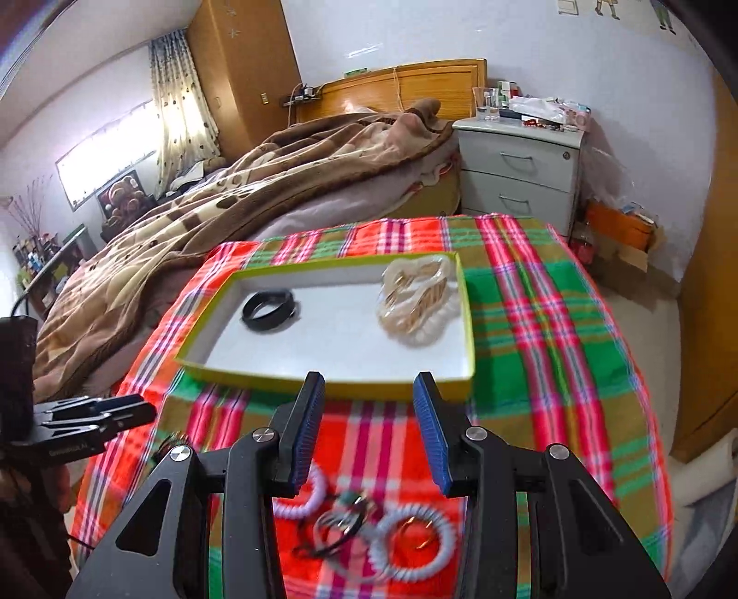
In this image, the depth of the plaid cloth at (543, 331) is roughly 22.1 centimeters.
From the viewpoint of this photo, the surface at (573, 393) is 17.4 centimeters away.
The Euclidean distance from the surface at (573, 393) to the surface at (156, 222) measures 137.1 centimeters.
The surface at (177, 202) sits 118.1 centimeters from the camera.
